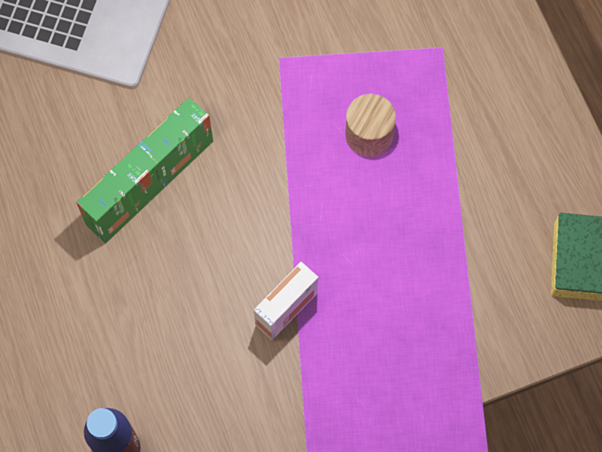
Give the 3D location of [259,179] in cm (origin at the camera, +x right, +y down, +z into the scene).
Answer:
(-4.9, -5.6, 173.8)

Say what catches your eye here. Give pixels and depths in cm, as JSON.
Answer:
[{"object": "cylinder", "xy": [369, 125], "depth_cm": 169.8}]

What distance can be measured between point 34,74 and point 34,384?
0.391 meters

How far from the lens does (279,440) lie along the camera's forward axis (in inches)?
64.43

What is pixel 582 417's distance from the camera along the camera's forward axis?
2437 mm

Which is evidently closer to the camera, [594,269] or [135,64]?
[594,269]

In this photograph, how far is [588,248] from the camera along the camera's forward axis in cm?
167.3

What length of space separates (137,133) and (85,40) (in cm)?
13.8

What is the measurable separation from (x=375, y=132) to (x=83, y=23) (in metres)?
0.397

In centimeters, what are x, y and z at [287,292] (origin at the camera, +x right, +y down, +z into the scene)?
(-1.5, 7.5, 162.1)

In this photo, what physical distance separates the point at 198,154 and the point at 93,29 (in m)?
0.211

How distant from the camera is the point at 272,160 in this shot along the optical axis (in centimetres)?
174.6

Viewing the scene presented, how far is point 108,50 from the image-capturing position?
178.1 centimetres

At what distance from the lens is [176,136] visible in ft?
5.471

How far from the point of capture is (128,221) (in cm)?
171.9

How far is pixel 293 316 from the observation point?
1.673 meters

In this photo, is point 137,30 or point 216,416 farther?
point 137,30
